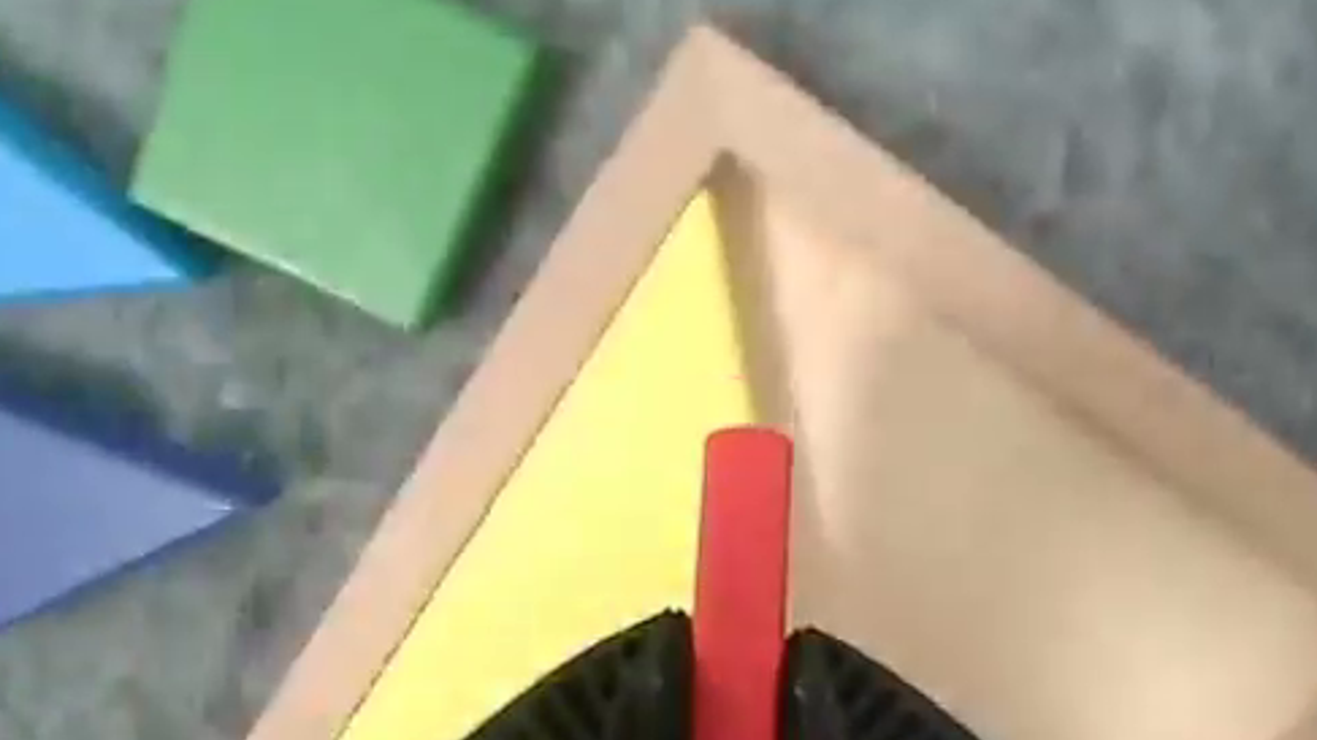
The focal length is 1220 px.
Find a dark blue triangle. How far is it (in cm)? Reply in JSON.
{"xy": [50, 500], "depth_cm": 15.1}
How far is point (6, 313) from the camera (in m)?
0.154
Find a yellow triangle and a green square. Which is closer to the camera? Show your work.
Yellow triangle: at (581, 548), depth ~ 15.8 cm
Green square: at (340, 115), depth ~ 13.7 cm
Compare the depths: 13.7 < 15.8
Closer to the camera: green square
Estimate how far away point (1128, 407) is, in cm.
14.5
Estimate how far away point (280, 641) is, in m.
0.167
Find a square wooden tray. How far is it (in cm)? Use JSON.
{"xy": [1169, 622], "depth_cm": 16.0}
